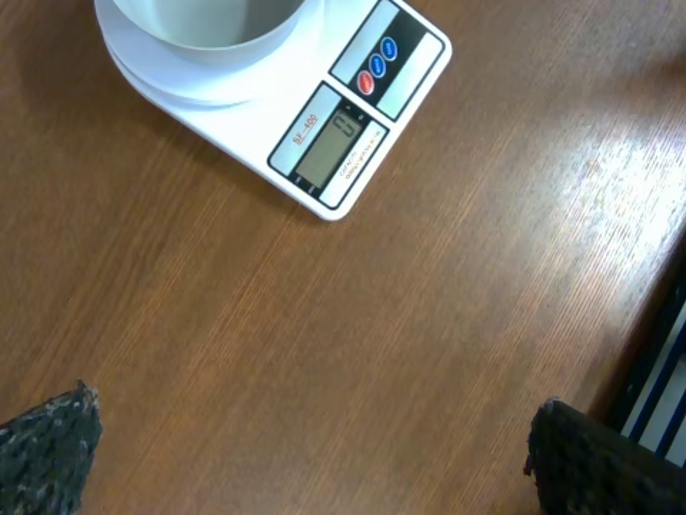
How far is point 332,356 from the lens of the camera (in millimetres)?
315

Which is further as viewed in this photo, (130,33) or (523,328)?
(523,328)

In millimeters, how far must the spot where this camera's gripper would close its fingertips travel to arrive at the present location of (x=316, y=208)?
220

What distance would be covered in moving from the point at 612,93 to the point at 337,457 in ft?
1.076

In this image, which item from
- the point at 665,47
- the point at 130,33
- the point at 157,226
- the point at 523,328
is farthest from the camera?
the point at 665,47

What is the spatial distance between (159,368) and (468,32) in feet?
1.058

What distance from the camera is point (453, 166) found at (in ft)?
1.093

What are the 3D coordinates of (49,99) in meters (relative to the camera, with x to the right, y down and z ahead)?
(-0.204, -0.109, 0.310)

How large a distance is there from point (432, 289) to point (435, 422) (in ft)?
0.298

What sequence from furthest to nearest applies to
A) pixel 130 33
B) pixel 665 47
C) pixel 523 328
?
pixel 665 47
pixel 523 328
pixel 130 33

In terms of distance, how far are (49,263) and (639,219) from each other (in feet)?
1.366

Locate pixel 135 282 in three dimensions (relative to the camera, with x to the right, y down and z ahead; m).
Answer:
(-0.140, 0.017, 0.306)

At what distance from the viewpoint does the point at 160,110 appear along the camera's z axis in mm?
316

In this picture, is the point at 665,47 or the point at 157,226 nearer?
the point at 157,226

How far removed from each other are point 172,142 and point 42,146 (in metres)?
0.089

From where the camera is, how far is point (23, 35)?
1.023 ft

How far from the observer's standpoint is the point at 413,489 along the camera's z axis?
315 mm

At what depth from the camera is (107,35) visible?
0.910ft

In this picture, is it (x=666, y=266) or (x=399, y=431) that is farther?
(x=666, y=266)

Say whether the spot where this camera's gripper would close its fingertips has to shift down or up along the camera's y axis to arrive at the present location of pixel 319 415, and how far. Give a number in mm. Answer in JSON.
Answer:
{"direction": "down", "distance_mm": 73}

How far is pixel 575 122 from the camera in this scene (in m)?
0.345

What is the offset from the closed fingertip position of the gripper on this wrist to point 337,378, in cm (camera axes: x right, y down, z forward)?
(0.1, 4.8, 22.0)

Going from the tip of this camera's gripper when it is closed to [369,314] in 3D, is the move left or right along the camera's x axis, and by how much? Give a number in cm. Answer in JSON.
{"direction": "right", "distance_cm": 2.3}

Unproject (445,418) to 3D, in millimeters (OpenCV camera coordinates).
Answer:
(69, 110, 320)

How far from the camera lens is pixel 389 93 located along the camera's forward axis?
12.39 inches

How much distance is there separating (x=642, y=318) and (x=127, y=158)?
38.1 cm

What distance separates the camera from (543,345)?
0.331 m
